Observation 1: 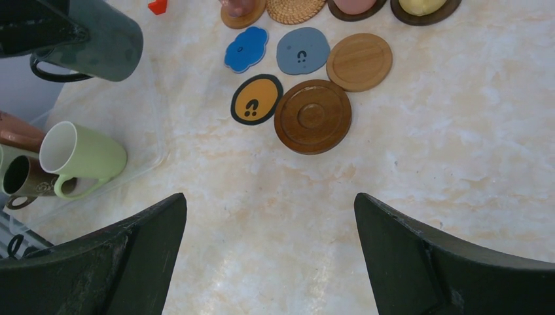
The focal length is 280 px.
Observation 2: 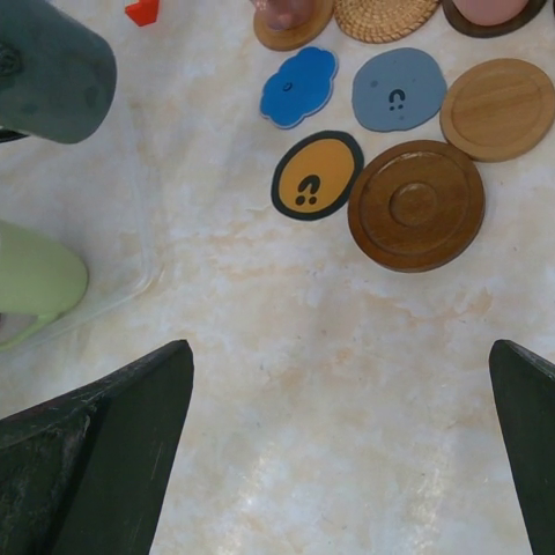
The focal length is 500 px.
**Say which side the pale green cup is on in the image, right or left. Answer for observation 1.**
left

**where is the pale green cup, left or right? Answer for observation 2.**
left

